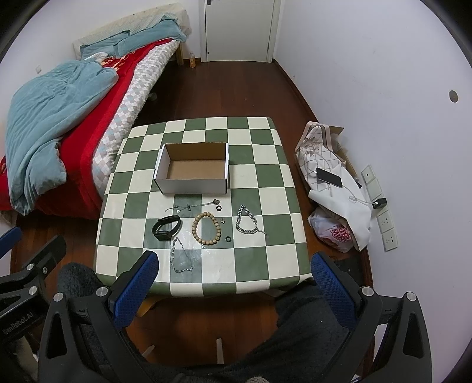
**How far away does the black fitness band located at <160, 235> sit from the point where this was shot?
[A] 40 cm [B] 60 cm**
A

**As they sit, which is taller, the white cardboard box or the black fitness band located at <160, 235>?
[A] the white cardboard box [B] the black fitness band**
A

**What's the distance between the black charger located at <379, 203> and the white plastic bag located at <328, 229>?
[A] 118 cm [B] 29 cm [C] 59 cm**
B

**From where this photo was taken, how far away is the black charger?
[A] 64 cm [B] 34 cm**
A

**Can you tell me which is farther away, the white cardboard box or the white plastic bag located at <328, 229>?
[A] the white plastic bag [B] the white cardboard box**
A

